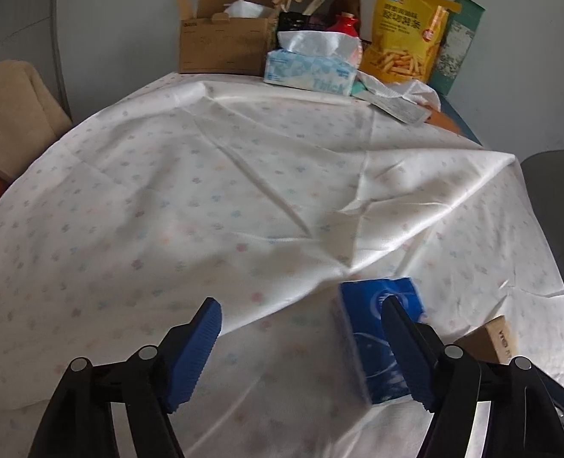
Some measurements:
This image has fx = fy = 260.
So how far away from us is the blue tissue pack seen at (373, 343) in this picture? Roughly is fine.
approx. 0.12 metres
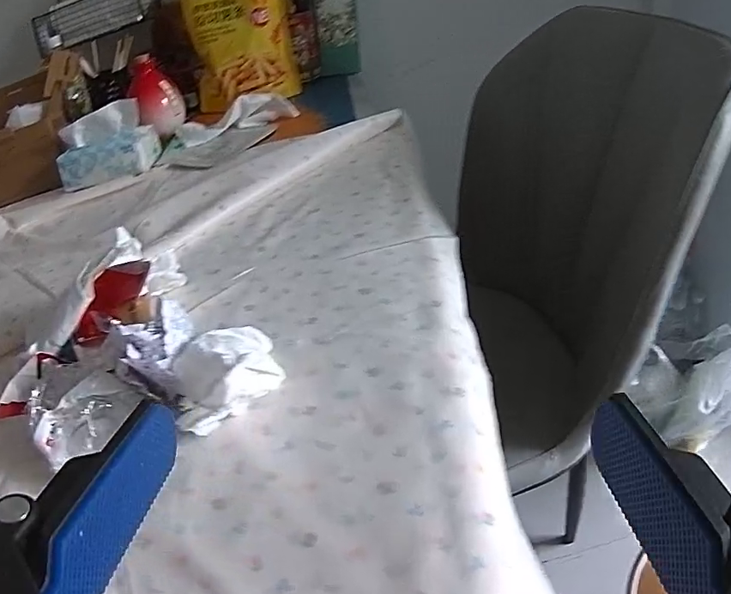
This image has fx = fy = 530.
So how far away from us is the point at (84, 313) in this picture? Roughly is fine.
approx. 0.34 metres
